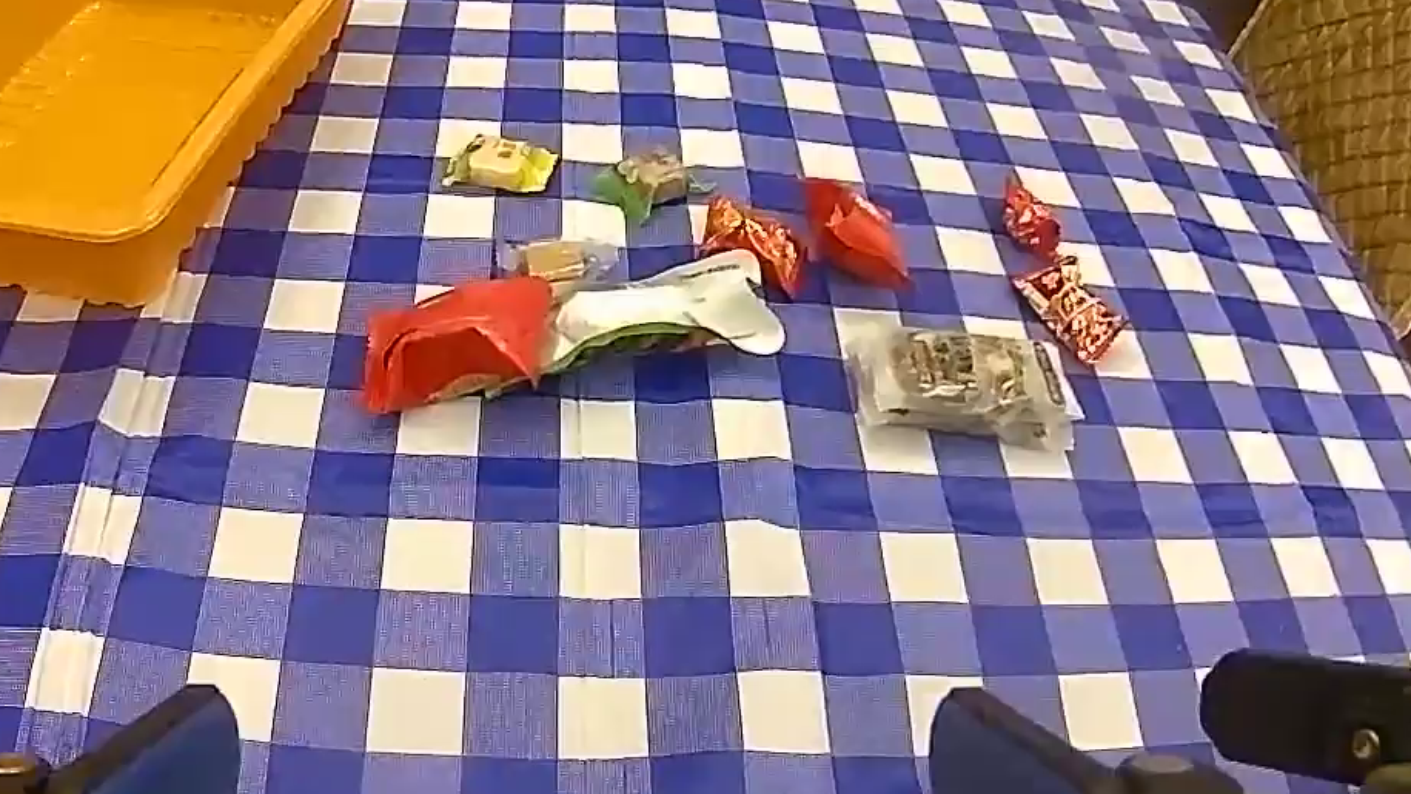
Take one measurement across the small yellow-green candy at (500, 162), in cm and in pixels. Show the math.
Physical span ≈ 4.8 cm
Edge pixels: (443, 159), (555, 166)
Span in the image = √((555 − 443)² + (166 − 159)²) = 112 px
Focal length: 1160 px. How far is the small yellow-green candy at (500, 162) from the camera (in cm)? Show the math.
Depth = focal length × physical span ÷ span in the image = 1160 × 4.8 ÷ 112 = 49.7 cm
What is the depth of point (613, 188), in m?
0.482
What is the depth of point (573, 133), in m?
0.510
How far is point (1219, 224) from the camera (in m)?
0.522
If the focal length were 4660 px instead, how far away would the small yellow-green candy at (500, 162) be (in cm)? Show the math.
Depth = focal length × physical span ÷ span in the image = 4660 × 4.8 ÷ 112 = 199.7 cm
